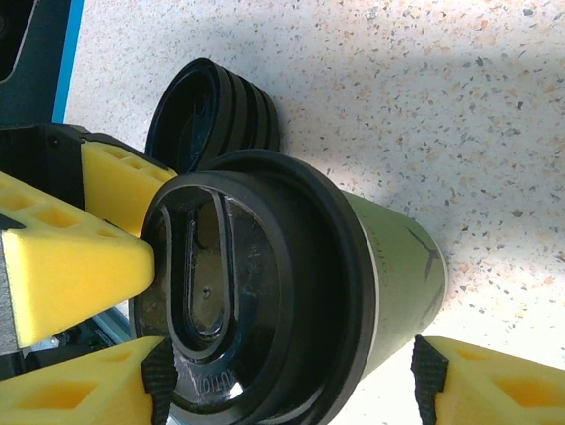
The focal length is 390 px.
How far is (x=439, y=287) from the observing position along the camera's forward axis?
0.18m

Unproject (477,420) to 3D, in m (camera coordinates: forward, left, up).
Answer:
(0.062, -0.032, -0.034)

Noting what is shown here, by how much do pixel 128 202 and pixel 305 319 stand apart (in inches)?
4.29

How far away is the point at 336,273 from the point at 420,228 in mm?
100

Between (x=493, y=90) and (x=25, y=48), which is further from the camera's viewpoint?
(x=25, y=48)

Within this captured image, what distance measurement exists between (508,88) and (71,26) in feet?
1.95

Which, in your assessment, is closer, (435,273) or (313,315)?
(313,315)

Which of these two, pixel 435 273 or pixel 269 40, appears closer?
pixel 435 273

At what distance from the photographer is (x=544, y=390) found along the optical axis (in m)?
0.07

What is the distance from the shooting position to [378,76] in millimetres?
217

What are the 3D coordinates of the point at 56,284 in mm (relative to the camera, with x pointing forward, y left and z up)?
(104, 61, -20)

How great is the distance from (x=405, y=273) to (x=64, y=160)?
0.492 feet

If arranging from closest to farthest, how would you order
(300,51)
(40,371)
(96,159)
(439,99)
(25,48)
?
(40,371), (96,159), (439,99), (300,51), (25,48)

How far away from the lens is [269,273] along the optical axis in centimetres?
9.9

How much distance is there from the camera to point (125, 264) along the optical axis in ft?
0.38

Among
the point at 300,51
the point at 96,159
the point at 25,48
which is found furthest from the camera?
the point at 25,48

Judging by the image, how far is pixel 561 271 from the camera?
6.13 inches

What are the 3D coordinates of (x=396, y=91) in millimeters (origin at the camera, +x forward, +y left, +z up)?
(209, -62, 66)

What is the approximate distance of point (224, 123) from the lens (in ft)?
0.70

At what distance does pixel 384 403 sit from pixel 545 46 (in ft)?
0.61

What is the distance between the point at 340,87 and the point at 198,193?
6.00 inches

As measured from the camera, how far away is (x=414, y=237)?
161 mm

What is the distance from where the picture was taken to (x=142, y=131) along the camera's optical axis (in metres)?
0.39
